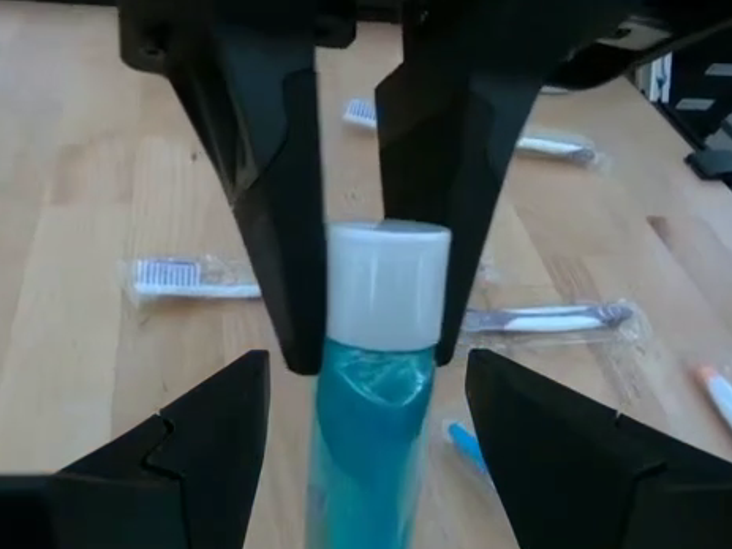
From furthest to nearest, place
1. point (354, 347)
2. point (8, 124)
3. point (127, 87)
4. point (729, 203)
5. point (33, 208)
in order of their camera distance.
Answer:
1. point (729, 203)
2. point (127, 87)
3. point (8, 124)
4. point (33, 208)
5. point (354, 347)

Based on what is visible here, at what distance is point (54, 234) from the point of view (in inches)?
9.86

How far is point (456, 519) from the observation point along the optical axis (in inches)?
8.16

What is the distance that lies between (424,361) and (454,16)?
2.72 inches

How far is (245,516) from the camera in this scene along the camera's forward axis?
3.41 inches

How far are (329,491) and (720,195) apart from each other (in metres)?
0.408

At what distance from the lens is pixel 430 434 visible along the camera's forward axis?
22.8cm

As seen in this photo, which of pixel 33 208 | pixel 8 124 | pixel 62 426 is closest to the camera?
pixel 62 426

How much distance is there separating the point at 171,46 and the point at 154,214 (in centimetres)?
19.0

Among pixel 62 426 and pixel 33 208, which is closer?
pixel 62 426

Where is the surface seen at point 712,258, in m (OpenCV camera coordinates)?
(0.219, -0.010, 0.344)

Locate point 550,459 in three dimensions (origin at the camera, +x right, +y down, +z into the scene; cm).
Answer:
(2.7, 2.7, 7.7)

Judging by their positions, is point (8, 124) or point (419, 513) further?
point (8, 124)

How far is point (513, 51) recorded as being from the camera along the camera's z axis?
9.7 centimetres

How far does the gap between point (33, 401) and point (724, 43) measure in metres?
0.686

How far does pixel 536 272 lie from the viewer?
30.4 cm

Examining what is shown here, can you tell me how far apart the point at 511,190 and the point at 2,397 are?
307mm

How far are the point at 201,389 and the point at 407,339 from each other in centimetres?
3.5

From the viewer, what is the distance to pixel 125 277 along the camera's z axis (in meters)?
0.244

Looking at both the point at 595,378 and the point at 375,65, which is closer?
the point at 595,378

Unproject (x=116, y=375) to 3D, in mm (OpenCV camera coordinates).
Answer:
(-109, 44, 212)

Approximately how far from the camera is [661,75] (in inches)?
18.46

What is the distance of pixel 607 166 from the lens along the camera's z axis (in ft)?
1.272
